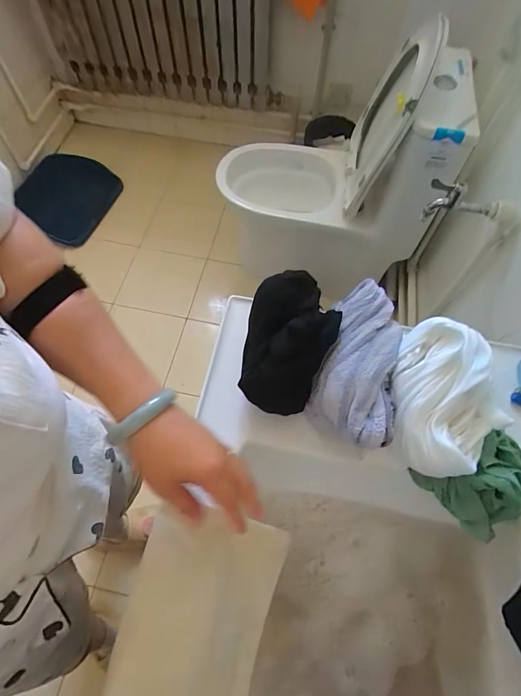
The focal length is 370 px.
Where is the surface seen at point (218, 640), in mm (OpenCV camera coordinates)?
(-42, 294, 375)

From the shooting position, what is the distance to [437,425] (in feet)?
1.190

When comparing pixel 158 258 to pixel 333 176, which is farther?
pixel 158 258

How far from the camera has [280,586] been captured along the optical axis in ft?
1.430

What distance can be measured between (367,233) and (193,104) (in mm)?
979

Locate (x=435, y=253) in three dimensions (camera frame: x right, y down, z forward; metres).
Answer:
(0.588, -0.315, 1.247)

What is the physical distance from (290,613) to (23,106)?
192.8 cm

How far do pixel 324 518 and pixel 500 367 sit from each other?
0.305m

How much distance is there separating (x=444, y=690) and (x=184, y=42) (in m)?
1.747

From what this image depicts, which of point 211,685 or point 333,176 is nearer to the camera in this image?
point 211,685

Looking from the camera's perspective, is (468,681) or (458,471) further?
(468,681)

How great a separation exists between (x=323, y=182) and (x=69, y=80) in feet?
3.897

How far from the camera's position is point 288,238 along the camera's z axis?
4.616 feet

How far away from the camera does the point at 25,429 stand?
0.761ft

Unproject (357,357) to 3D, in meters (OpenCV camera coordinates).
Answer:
(0.102, 0.010, 0.393)

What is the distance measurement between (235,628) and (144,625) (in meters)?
0.094

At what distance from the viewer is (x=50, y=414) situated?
0.255 m

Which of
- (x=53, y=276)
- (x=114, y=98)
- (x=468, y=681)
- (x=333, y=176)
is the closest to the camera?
(x=53, y=276)

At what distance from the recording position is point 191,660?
0.355 meters

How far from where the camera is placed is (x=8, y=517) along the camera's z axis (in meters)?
0.252

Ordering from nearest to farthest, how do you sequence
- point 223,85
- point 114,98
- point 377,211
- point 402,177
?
point 402,177
point 377,211
point 223,85
point 114,98

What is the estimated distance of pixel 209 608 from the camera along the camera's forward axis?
15.12 inches

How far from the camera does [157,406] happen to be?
311 millimetres
